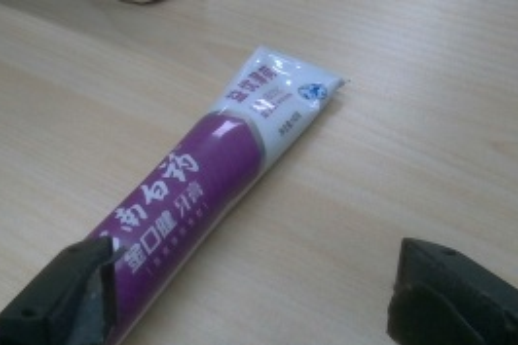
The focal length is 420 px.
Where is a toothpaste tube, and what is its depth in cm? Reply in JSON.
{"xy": [275, 98], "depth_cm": 17.2}
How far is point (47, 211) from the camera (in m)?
0.169
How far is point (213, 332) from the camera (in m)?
0.141
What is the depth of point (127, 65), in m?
0.219
